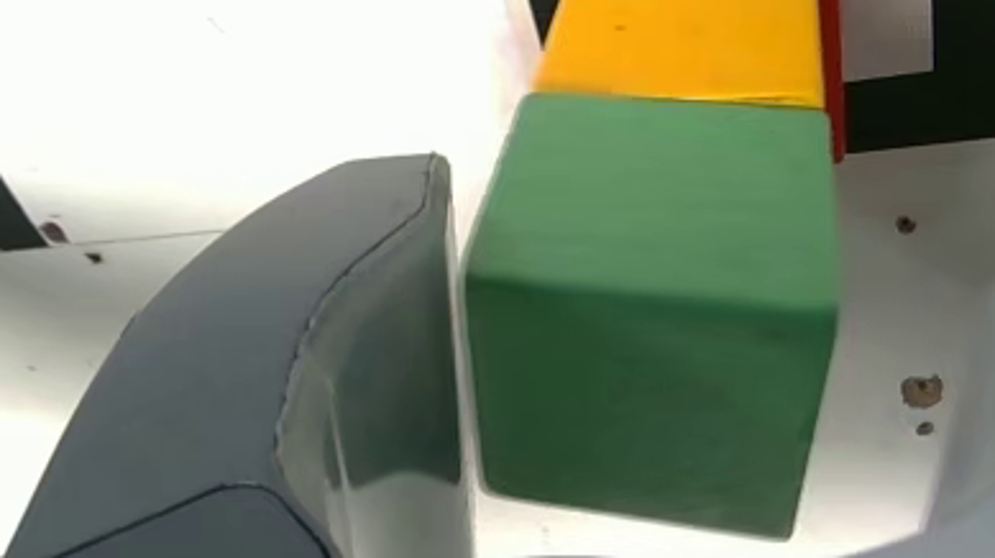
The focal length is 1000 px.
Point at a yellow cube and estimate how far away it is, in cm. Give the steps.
Position in the image: (722, 31)
Edges: (555, 19), (820, 36)
Size in the image = √((820 - 555)² + (36 - 19)²) = 266 px
Real size ≈ 3.9 cm
Distance from the camera = focal length · real size / size in the image = 1000 · 3.9 / 266 = 14.7 cm
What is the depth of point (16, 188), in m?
0.295
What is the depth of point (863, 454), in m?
0.279
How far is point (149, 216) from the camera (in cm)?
28.9
